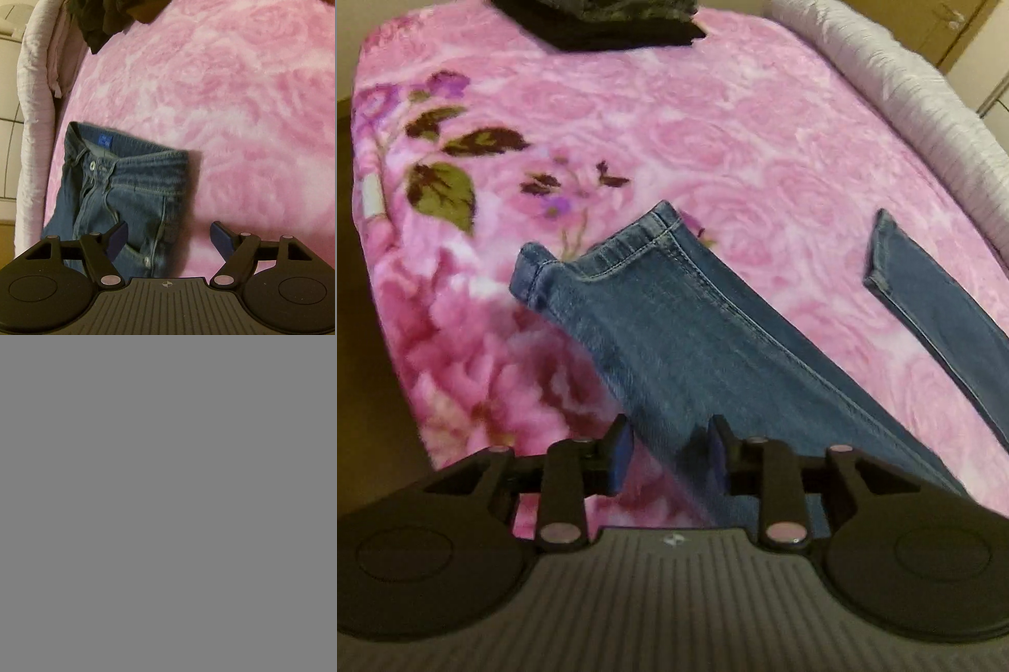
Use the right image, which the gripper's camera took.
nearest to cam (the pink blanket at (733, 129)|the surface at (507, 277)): The surface at (507, 277)
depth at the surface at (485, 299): 0.20 metres
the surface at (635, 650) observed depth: 0.04 metres
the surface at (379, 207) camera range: 0.21 metres
